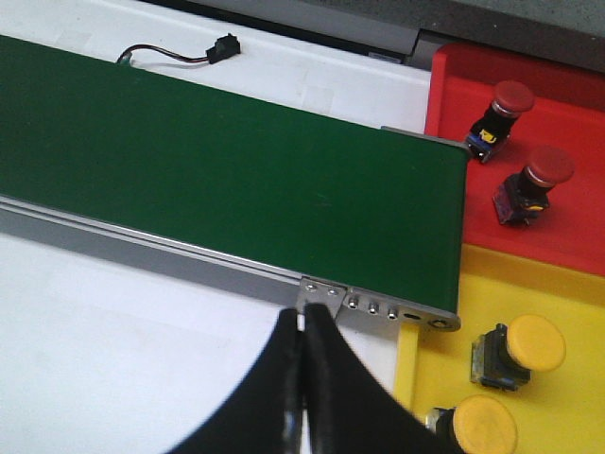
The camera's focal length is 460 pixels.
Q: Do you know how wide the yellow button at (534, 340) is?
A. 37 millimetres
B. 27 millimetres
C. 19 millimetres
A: A
